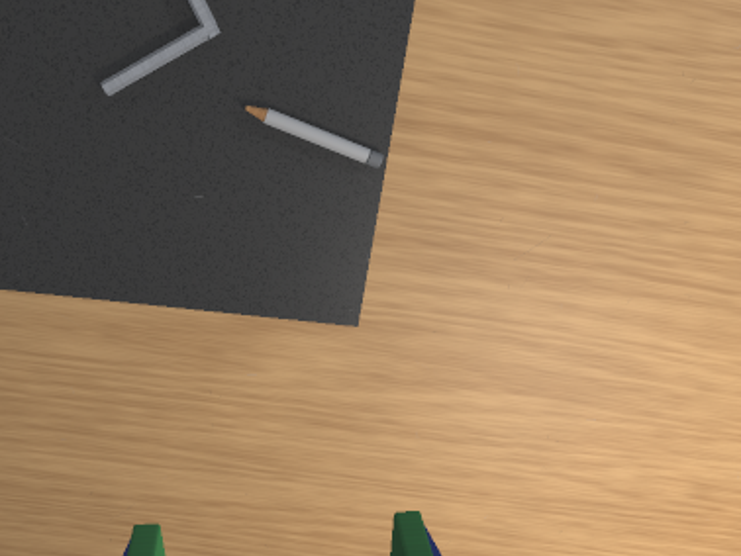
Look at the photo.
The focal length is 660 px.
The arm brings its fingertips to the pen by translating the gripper 3 cm right, 0 cm up and 30 cm forward.
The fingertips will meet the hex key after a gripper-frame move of 5 cm left, 5 cm up and 31 cm forward.
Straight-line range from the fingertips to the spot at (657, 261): 39 cm.
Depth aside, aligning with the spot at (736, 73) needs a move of 27 cm right and 4 cm up.
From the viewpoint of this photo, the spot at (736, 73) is 38 cm away.
